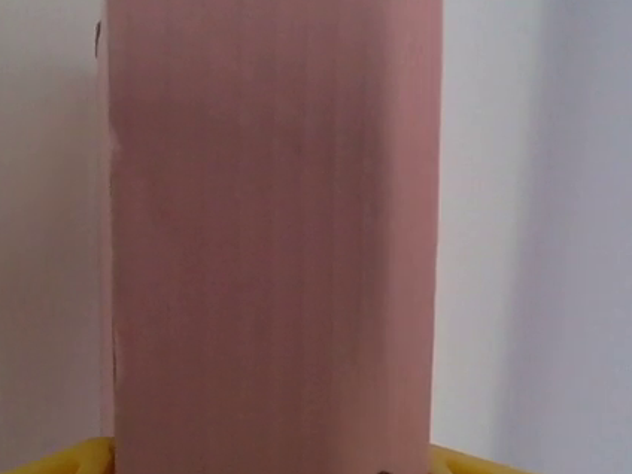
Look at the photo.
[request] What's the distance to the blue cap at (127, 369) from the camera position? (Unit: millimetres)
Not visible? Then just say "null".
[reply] null
[request] Between the spot at (285, 139) and the spot at (313, 203), how far is it? (Unit: millimetres)
[reply] 8 mm
[request] Check which of the spot at (82, 264) and the spot at (219, 285) is farther from the camera.
[reply] the spot at (82, 264)
[request] Point to the paper box, then give the depth in millimetres. Not visible? Then just say "null".
[reply] (270, 261), 69 mm
